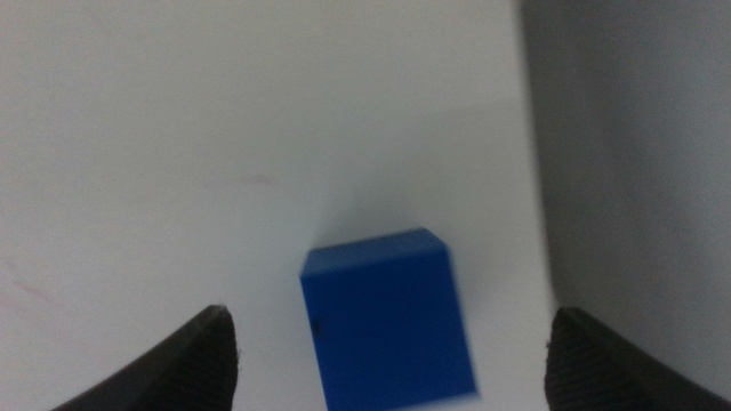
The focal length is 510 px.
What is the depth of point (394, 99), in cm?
20.6
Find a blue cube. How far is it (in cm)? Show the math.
Position in the image: (379, 290)
Endpoints: (313, 337), (458, 308)
Size in the image = sqrt((458 - 313)^2 + (337 - 308)^2) = 148 px
Real size ≈ 4.6 cm
Depth = focal length * real size / size in the image = 510 * 4.6 / 148 = 15.9 cm
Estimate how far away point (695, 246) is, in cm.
34.6
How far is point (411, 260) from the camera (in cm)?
16.2
